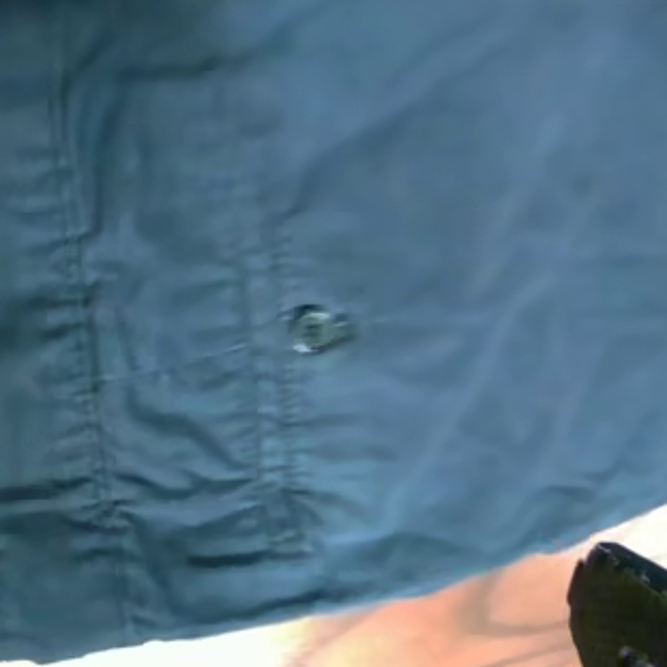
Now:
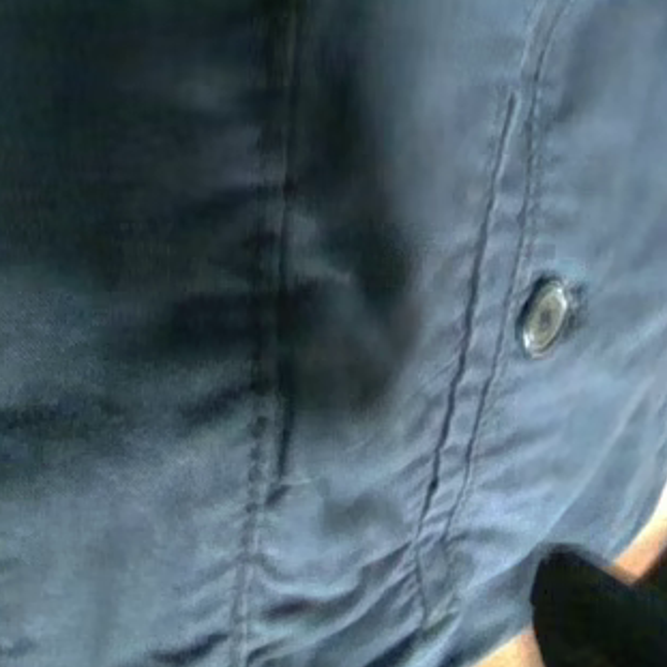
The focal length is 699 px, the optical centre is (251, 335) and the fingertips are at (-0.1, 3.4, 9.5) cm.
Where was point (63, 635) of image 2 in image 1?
out of view
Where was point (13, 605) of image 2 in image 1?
out of view
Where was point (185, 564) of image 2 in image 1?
[53, 418]
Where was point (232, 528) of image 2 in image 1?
[76, 401]
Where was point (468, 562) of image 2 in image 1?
[313, 515]
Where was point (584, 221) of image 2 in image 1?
[327, 274]
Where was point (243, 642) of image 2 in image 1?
[102, 489]
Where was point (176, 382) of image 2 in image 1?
[39, 319]
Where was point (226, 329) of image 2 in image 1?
[59, 299]
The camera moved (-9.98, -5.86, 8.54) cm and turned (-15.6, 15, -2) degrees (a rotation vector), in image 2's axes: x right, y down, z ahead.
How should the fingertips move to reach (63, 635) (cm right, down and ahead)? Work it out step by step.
In image 1: out of view, so can't triangulate
Depth ≈ 9.0 cm
Right of the camera = (x − centre x) × depth / focal length = (63 − 251) × 9.0 / 699 = -2.4 cm
Down from the camera = (y − centre y) × depth / focal length = (635 − 335) × 9.0 / 699 = 3.9 cm
Offset = (right, down, depth) − fingertips = (-2.4, 3.9, 9.0) − (-0.1, 3.4, 9.5) = (-2.3, 0.5, -0.5) cm
Would closing now pinch that exact spot? maybe
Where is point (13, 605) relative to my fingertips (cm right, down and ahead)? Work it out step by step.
In image 1: out of view, so can't triangulate
Depth ≈ 8.3 cm
Right of the camera = (x − centre x) × depth / focal length = (13 − 251) × 8.3 / 699 = -2.8 cm
Down from the camera = (y − centre y) × depth / focal length = (605 − 335) × 8.3 / 699 = 3.2 cm
Offset = (right, down, depth) − fingertips = (-2.8, 3.2, 8.3) − (-0.1, 3.4, 9.5) = (-2.7, -0.2, -1.2) cm
Would closing now pinch that exact spot? maybe
